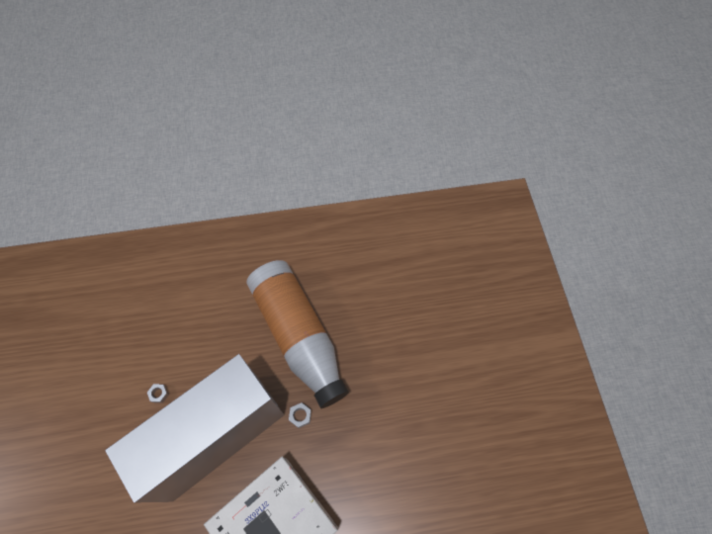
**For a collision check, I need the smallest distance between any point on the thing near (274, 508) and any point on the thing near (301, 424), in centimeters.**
3 cm.

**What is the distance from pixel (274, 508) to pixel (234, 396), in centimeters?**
10 cm.

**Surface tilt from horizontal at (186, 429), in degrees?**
0 degrees.

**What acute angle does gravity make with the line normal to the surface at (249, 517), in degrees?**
0 degrees.

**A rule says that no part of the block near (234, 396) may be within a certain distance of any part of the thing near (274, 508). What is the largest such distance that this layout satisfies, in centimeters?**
3 cm.

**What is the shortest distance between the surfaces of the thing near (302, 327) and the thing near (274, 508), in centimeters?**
5 cm.

